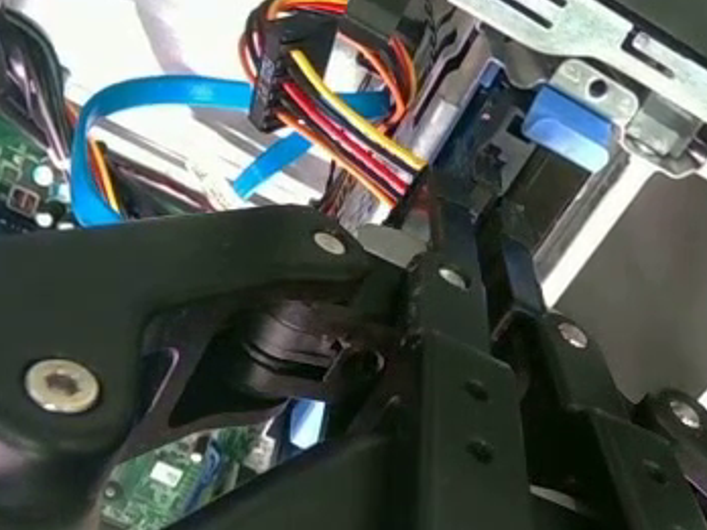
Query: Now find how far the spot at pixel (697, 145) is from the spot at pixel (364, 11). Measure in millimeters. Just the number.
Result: 71
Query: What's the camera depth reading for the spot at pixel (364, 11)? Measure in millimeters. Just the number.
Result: 135
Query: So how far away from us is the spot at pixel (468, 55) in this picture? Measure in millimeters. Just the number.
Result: 178
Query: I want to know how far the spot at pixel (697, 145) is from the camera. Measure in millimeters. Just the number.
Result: 154
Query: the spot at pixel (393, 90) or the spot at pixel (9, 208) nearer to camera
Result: spot at pixel (393, 90)
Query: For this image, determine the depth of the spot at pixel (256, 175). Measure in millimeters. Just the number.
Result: 259
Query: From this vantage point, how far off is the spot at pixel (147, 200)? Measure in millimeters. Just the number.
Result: 274
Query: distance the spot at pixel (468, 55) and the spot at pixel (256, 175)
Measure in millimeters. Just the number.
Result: 100
